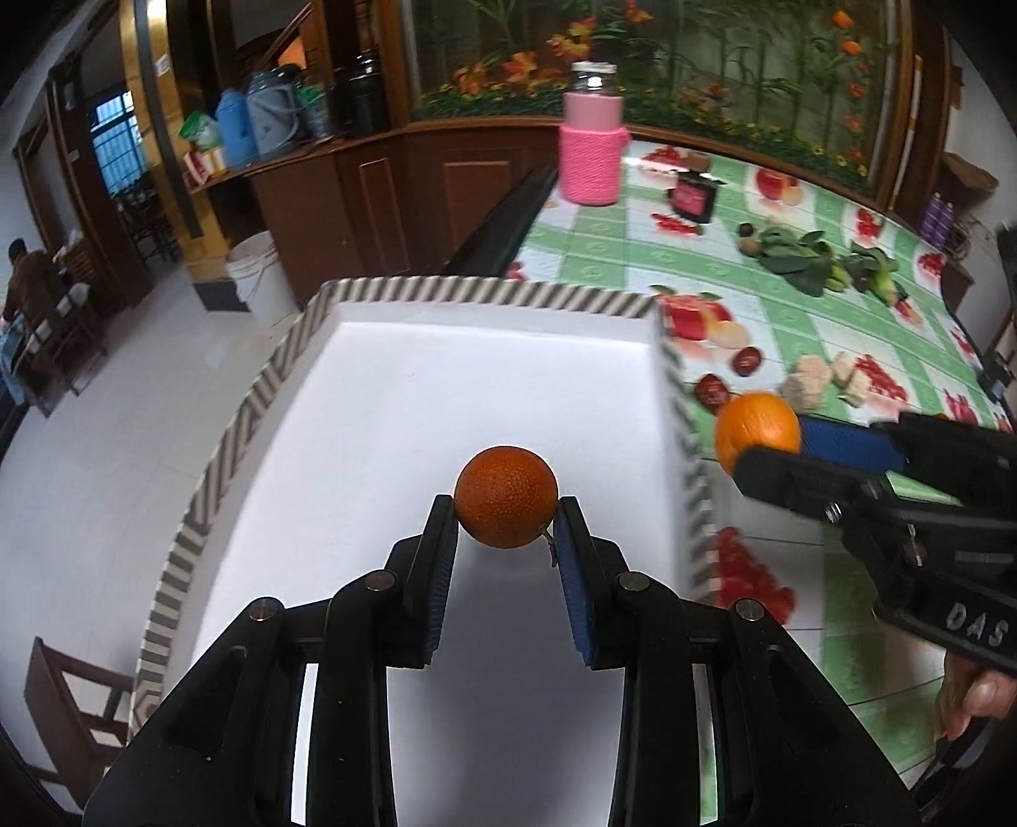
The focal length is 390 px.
- If a flash went off at the camera, which object would its light reach first, the dark orange seen at (505, 497) or the pink knitted bottle seen at (590, 142)?
- the dark orange
- Adding atmospheric haze in post, where far objects fade toward gray, which of the dark orange seen at (505, 497) or the pink knitted bottle seen at (590, 142) would keep more of its original color?
- the dark orange
